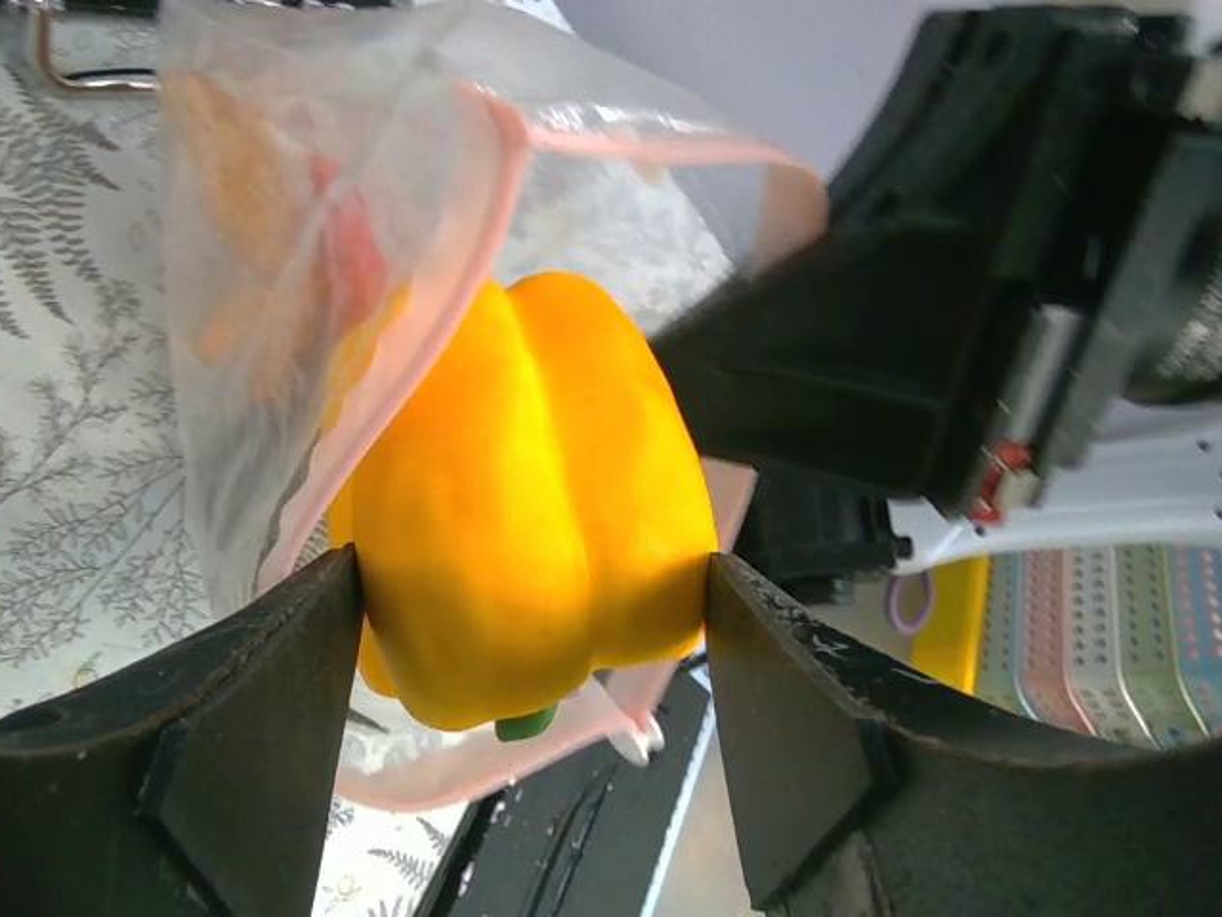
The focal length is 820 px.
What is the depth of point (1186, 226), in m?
0.147
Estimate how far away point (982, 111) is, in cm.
15.2
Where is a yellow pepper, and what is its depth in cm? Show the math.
Location: (518, 511)
Edges: (363, 579), (683, 425)
Size in the image = sqrt((683 - 363)^2 + (579 - 425)^2) = 355 px
True size: about 6.1 cm
Depth = focal length * true size / size in the image = 820 * 6.1 / 355 = 14.1 cm
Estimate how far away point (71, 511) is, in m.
0.311
